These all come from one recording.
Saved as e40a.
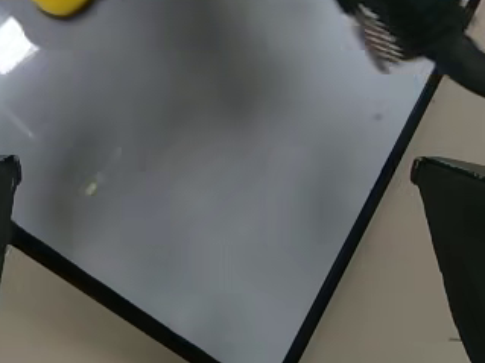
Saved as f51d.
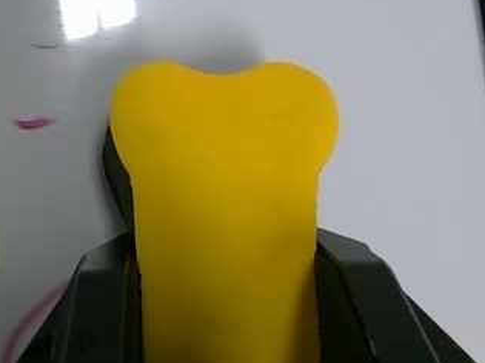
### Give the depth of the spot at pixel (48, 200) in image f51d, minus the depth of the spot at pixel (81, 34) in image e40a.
-0.050 metres

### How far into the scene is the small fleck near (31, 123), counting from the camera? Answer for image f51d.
0.102 metres

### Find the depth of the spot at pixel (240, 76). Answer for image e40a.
0.173 metres

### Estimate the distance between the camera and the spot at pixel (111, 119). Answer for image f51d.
0.086 metres

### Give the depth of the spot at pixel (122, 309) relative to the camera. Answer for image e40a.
0.160 metres

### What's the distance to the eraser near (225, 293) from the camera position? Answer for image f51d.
0.082 metres

